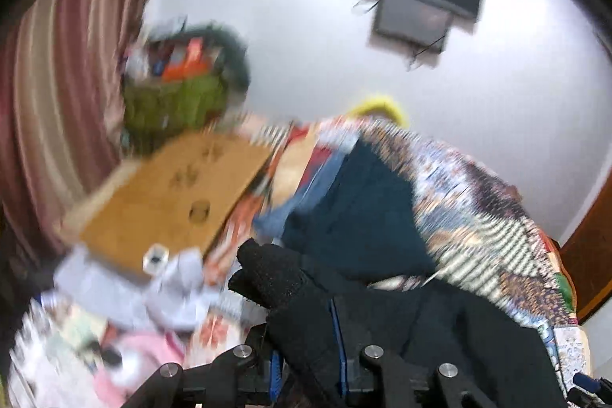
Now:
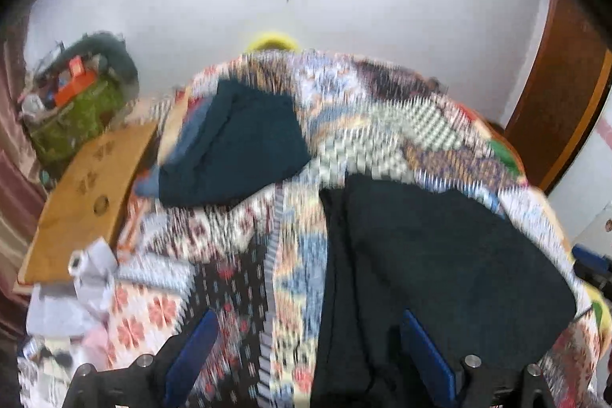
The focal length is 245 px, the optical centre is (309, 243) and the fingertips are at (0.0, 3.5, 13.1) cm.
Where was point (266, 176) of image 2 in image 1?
[392, 267]
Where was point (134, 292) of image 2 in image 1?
[239, 332]
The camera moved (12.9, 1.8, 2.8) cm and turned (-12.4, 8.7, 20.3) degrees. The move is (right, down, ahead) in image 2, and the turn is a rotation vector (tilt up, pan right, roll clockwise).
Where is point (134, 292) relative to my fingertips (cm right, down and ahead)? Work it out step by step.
Same point in image 1: (239, 332)
Lens distortion: too large to triangulate
Depth ~ 25.5 cm
Right of the camera ~ -22.7 cm
Down from the camera ~ 6.3 cm
From the fingertips = (right, down, depth) - fingertips = (-22.7, 6.3, 25.5) - (0.0, 3.5, 13.1) = (-22.7, 2.8, 12.4) cm
Would closing now pinch that exact spot? no
